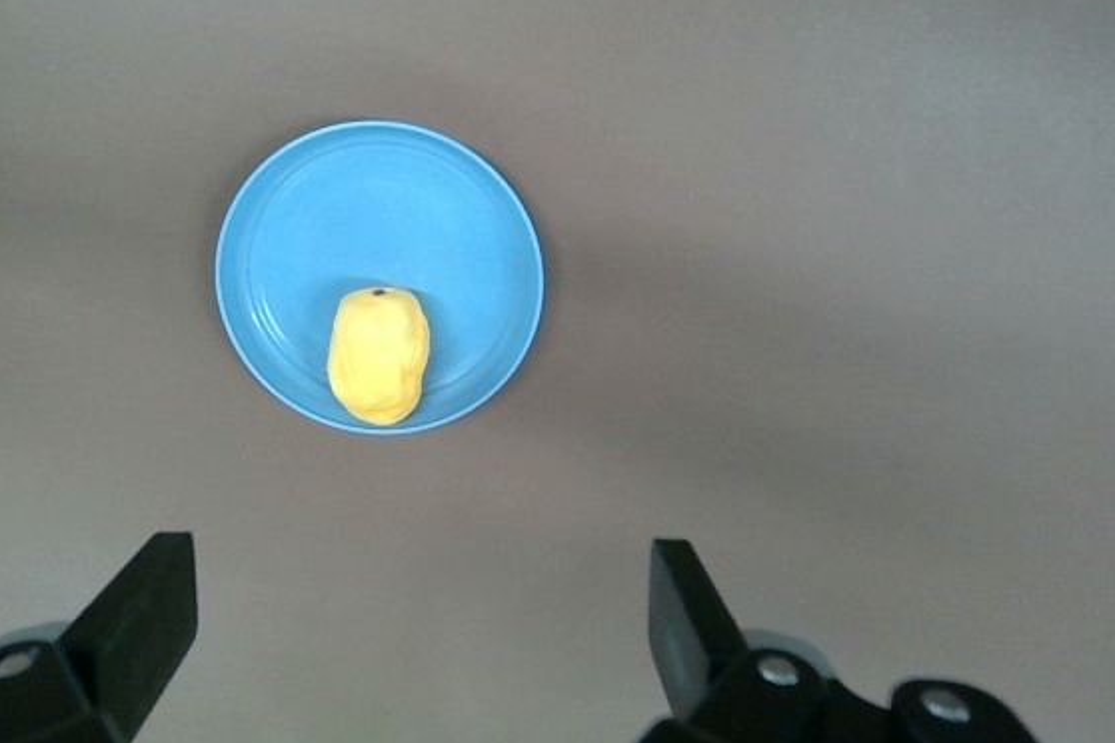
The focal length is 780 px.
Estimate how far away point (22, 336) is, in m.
0.503
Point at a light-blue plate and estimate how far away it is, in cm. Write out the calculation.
Position in the image: (362, 202)
Edges: (216, 276), (542, 276)
Apparent size = 542 - 216 = 326 px
Physical size ~ 19.8 cm
Distance = focal length * physical size / apparent size = 780 * 19.8 / 326 = 47.4 cm
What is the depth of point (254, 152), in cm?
47.1
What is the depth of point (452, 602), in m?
0.555
